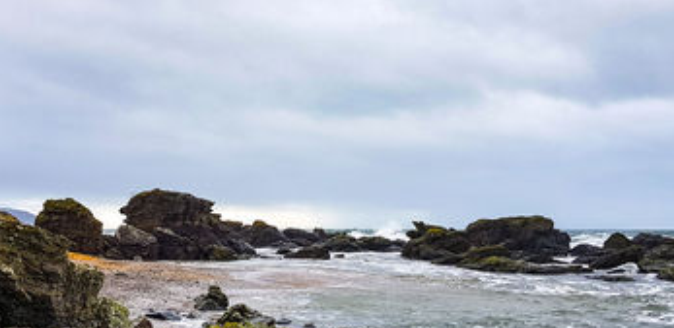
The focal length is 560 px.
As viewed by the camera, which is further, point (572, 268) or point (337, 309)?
point (572, 268)

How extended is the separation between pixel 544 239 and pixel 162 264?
49883 mm

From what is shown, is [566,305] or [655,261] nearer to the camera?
[566,305]

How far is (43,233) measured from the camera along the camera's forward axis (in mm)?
10932

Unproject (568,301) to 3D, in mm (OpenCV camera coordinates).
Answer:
(12160, 7400, 30440)

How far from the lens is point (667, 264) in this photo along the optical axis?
2052 inches

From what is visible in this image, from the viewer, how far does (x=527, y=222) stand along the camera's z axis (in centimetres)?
7312

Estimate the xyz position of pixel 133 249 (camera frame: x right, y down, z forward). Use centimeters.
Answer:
(-1882, 786, 4911)

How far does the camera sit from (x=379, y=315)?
2281 centimetres

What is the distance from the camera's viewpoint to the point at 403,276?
139 ft

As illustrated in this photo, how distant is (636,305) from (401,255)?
46.2 m

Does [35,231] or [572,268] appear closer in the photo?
[35,231]

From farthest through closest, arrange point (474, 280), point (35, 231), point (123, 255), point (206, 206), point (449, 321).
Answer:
point (206, 206) > point (123, 255) > point (474, 280) > point (449, 321) > point (35, 231)

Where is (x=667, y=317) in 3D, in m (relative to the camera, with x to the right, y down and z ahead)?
(14.31, 6.78, 25.41)

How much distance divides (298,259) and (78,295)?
1988 inches

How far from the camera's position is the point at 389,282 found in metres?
37.2

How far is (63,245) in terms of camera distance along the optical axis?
11.2m

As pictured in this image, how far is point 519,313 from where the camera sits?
25.4 meters

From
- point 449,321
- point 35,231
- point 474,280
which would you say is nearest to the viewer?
point 35,231

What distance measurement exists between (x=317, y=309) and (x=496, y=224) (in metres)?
53.8

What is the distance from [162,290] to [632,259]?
46393 millimetres

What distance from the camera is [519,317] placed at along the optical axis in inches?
954

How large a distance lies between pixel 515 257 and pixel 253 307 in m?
46.5
